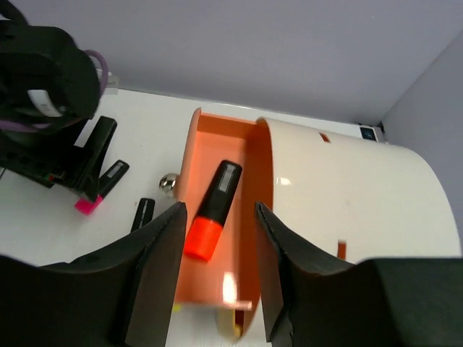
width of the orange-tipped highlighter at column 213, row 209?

Edge to edge, the orange-tipped highlighter at column 213, row 209 spans 2.7 cm.

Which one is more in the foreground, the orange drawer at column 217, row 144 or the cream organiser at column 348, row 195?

Comparing the orange drawer at column 217, row 144 with the cream organiser at column 348, row 195, the nearer to the camera is the cream organiser.

